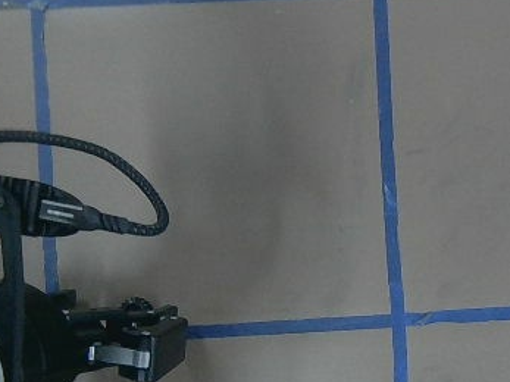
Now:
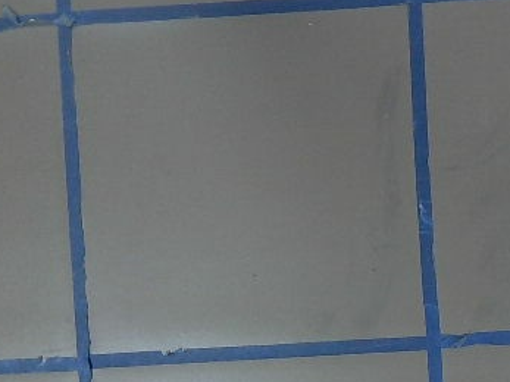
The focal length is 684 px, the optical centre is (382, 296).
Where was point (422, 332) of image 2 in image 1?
[387, 310]
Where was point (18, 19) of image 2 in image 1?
out of view
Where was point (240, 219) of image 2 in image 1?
[209, 200]
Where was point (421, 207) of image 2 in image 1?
[385, 189]
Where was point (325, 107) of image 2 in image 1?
[293, 92]
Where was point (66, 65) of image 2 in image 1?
[39, 48]
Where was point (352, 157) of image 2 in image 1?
[319, 140]
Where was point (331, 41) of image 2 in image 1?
[299, 28]
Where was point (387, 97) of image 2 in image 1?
[353, 83]
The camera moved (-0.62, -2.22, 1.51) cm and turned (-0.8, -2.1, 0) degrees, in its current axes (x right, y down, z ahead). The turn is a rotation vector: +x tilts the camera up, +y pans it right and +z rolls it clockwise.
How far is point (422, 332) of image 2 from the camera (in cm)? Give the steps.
In image 1: (387, 310)
Lens distortion: small
With the camera's turn undone = (387, 310) rotated by (0.8, 2.1, 0) degrees = (412, 300)
Shift in y = 300 − 332 = -32 px
Pixels from centre = 300 − 296 = 4 px
Depth = (focal length × move down − pixels from centre × move ahead) / shift = (684 × (-2.22) − 4 × 1.51) / (-32) = (-1518.48 − 6.04) / (-32) = -1524.52 / (-32) = 47.6 cm
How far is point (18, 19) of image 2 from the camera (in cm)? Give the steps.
In image 1: out of view, so can't triangulate
Estimated depth ≈ 47.3 cm
